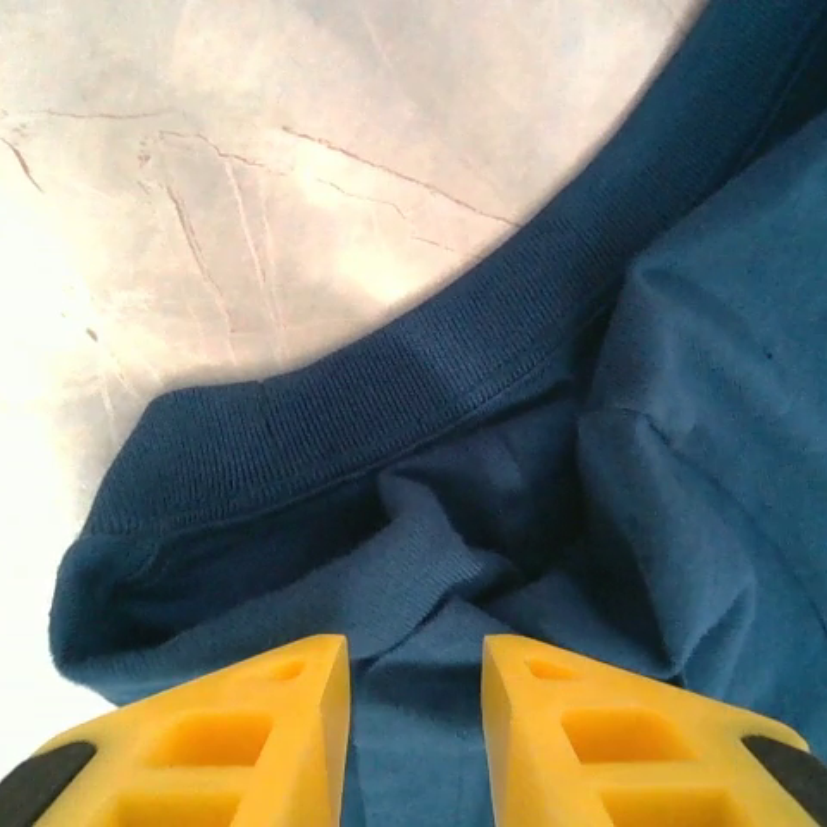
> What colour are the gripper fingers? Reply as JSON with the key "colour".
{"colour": "yellow"}
> I want to know how far the ribbed collar at x=388, y=388 is from the camera. (in meters) A rough figure will do.
0.12
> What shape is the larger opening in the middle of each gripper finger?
Roughly rectangular, with slanted sides
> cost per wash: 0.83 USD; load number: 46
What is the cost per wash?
The cost per wash is 0.83 USD.
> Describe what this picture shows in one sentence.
A crumpled dark blue garment with a ribbed band lies on a pale, scratched surface, with two yellow gripper fingers at the bottom of the view.
